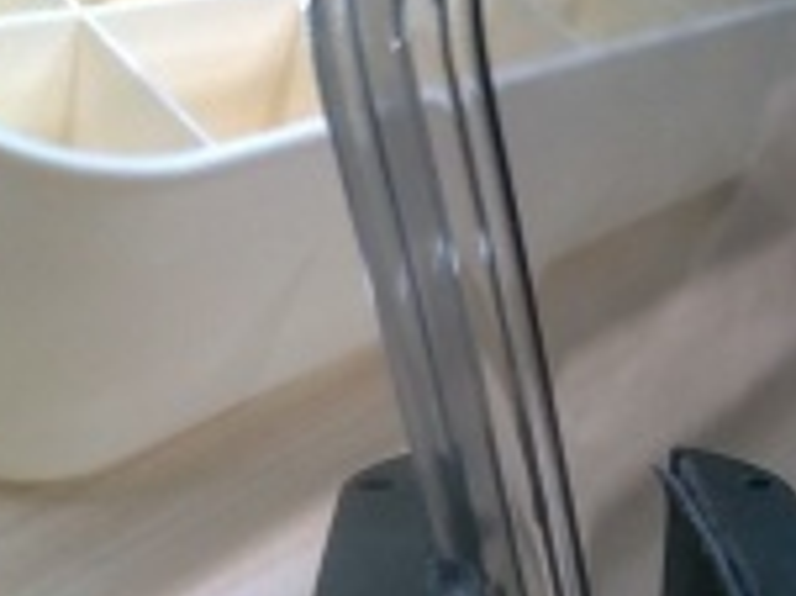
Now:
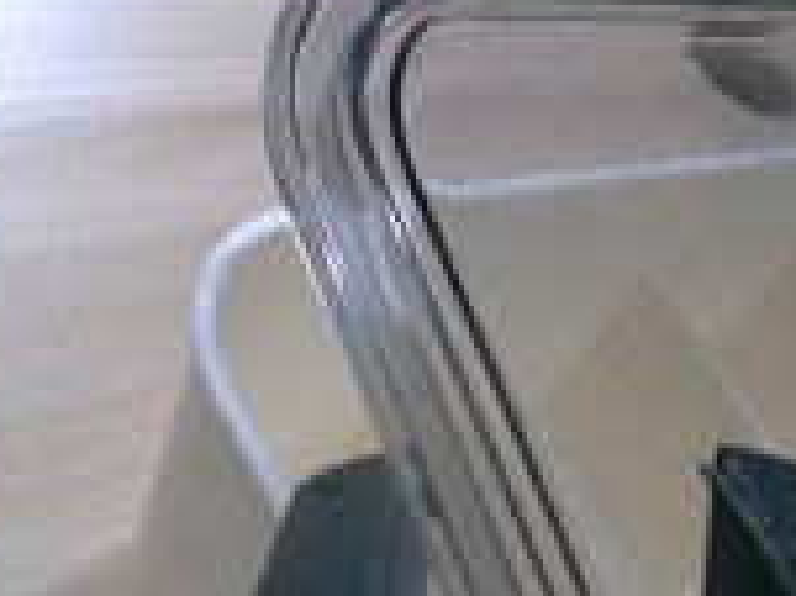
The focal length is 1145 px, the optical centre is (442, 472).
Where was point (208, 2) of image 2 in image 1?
out of view
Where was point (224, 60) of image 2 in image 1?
out of view
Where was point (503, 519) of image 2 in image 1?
moved
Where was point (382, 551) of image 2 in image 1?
on the gripper
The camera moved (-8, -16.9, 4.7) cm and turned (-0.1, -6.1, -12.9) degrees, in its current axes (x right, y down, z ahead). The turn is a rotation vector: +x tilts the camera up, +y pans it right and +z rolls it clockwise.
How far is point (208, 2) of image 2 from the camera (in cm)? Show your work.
In image 1: out of view, so can't triangulate
Estimated depth ~ 29.3 cm
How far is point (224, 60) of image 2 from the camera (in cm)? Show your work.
In image 1: out of view, so can't triangulate
Estimated depth ~ 28.4 cm
